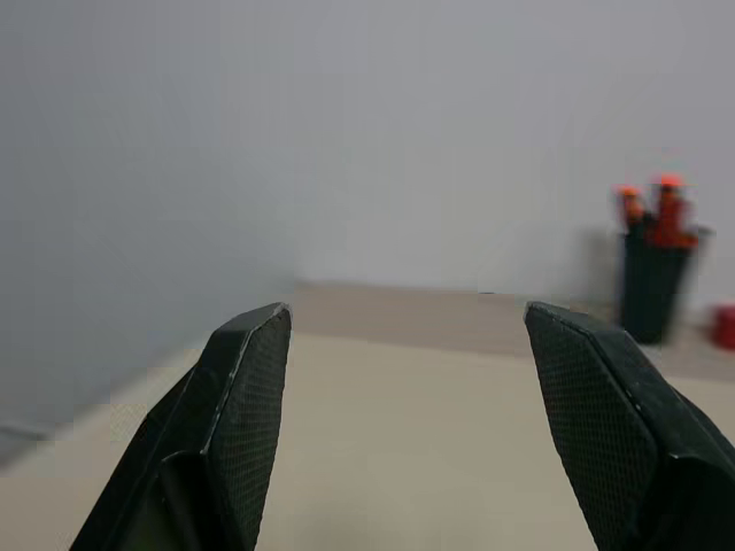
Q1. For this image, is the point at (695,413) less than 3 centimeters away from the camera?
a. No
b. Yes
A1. a. No

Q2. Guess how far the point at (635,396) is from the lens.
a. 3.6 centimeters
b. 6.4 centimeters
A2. b. 6.4 centimeters

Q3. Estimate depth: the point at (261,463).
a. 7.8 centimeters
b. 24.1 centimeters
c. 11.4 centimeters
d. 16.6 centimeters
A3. a. 7.8 centimeters

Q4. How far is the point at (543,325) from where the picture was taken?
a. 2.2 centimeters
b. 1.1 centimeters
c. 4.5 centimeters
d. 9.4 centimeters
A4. d. 9.4 centimeters

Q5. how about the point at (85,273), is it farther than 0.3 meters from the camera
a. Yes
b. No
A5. a. Yes

